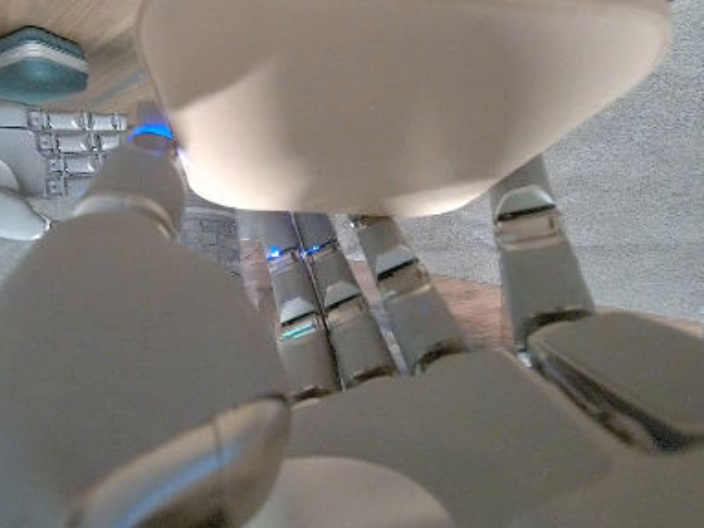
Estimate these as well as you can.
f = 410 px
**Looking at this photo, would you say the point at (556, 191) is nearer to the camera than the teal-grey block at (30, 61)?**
no

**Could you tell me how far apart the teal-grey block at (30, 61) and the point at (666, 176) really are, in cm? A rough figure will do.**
roughly 62 centimeters

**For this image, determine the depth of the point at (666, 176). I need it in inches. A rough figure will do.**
roughly 17 inches

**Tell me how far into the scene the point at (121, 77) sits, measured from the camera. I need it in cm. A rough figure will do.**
roughly 53 centimeters

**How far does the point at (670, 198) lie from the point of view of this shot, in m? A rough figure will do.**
roughly 0.44 meters

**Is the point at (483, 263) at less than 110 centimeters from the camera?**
yes

